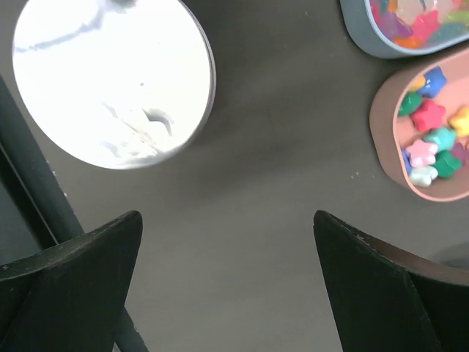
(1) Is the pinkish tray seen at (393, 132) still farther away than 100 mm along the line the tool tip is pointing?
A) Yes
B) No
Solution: B
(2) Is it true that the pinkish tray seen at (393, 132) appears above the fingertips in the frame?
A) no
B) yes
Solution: B
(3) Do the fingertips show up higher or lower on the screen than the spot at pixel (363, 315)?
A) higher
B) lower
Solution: A
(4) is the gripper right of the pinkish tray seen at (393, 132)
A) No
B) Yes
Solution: A
